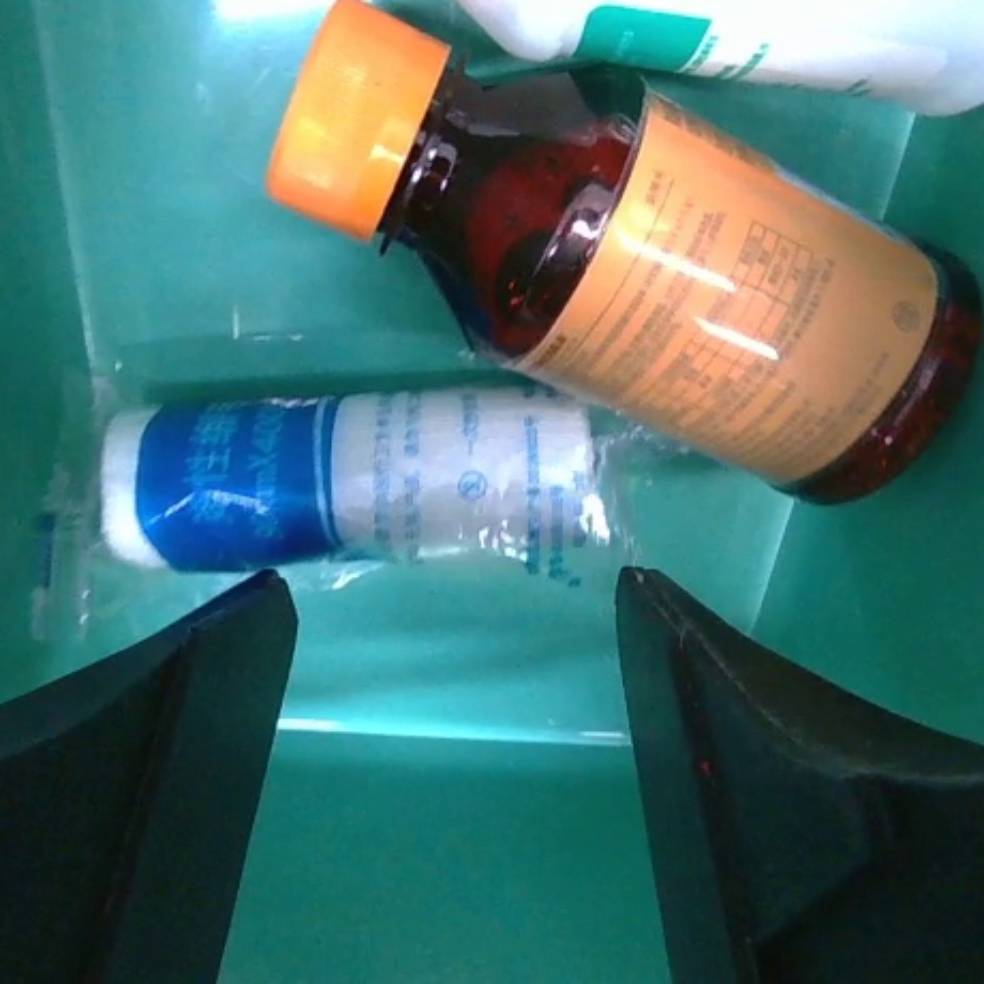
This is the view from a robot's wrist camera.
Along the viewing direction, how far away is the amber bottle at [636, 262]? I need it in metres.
about 0.105 m
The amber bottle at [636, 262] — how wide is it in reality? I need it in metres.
about 0.039 m
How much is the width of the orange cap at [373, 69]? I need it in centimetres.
about 1.6 cm
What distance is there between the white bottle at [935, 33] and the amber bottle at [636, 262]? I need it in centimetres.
about 4.3 cm
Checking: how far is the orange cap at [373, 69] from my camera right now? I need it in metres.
about 0.102 m
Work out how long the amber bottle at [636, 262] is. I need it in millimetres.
about 98 mm
